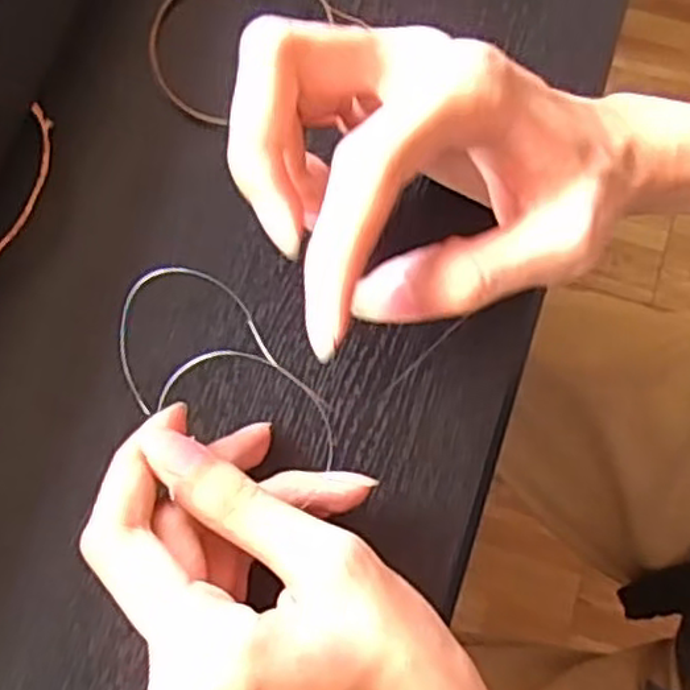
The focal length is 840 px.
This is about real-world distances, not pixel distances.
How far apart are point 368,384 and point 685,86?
1.023m

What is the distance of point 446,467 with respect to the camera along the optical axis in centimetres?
29.0

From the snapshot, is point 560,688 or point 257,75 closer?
point 257,75

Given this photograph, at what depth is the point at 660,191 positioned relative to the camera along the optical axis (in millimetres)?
281

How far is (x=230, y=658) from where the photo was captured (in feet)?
0.657

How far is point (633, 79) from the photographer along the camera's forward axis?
115.4 cm

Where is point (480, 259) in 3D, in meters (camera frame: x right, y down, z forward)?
(0.036, -0.023, 0.227)

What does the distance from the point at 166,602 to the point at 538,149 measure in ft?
0.519

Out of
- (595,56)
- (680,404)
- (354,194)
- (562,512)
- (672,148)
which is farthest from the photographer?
(562,512)

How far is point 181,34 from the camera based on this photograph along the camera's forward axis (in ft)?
1.039

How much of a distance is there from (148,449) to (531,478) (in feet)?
1.049

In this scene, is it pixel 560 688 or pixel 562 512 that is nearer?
pixel 560 688

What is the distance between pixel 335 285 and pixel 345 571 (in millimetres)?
77

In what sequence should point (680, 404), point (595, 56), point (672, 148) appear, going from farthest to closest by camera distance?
point (680, 404), point (595, 56), point (672, 148)

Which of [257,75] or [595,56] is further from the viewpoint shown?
[595,56]

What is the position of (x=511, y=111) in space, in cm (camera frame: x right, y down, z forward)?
(4.5, -6.3, 23.1)

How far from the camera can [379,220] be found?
0.213 meters

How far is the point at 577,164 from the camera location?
0.246m

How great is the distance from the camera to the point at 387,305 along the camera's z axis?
238 millimetres

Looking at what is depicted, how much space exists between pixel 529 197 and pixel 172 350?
0.424 feet

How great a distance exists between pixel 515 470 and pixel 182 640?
1.092 feet

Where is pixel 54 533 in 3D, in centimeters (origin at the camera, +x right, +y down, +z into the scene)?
(-9.4, 6.1, 26.8)

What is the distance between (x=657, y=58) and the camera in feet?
3.802
